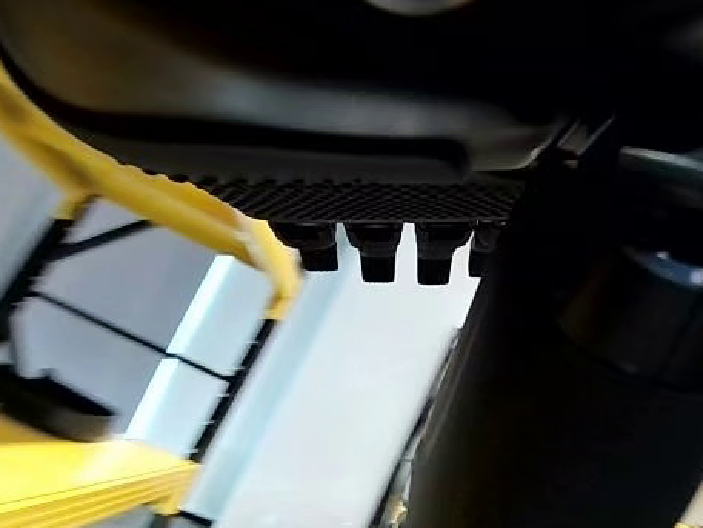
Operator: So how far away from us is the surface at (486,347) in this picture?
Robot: 0.057 m
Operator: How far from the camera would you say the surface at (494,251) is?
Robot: 0.059 m
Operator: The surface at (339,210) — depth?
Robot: 0.092 m
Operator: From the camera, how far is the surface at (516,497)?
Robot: 0.055 m
